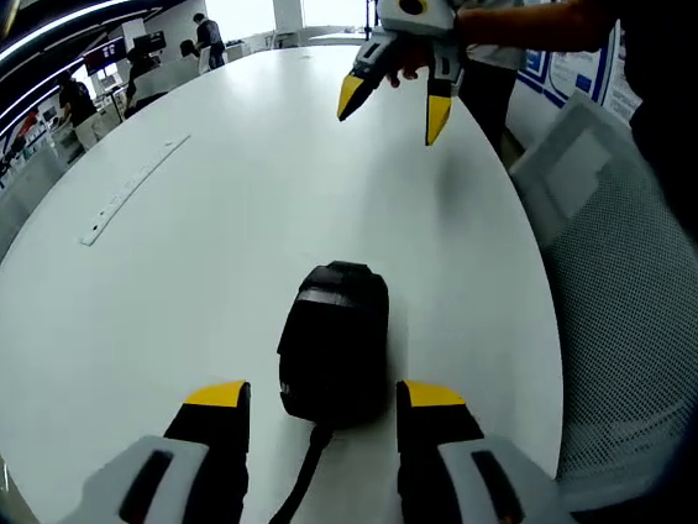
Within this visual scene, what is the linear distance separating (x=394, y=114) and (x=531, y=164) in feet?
0.872

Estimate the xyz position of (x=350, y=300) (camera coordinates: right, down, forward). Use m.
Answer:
(0.001, 0.016, 0.108)

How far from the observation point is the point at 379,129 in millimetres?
385

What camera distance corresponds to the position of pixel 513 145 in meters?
2.179

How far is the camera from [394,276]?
0.704 feet

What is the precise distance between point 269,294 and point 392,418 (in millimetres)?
131

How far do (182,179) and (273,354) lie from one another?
0.292m

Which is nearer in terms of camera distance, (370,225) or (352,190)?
(370,225)

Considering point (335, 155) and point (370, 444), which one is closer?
point (370, 444)

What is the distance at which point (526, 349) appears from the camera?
0.174 m

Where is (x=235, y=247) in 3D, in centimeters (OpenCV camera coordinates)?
(-10.7, -1.4, 22.9)

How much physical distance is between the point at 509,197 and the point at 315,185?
0.252m

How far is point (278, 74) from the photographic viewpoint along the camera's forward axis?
693mm

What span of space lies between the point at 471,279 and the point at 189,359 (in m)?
0.243

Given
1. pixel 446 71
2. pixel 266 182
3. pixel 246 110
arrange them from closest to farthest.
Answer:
pixel 446 71
pixel 266 182
pixel 246 110

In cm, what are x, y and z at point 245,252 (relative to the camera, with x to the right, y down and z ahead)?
(-9.5, -0.9, 22.6)

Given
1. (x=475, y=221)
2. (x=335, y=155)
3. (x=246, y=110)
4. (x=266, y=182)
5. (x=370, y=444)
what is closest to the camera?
(x=370, y=444)

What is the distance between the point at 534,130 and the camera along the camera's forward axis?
1.746 m

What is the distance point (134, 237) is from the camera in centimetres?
23.8

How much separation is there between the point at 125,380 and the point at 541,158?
56.5cm

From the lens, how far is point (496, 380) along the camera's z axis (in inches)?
6.31

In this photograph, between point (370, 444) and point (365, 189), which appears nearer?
point (370, 444)

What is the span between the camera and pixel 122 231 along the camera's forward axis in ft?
0.803
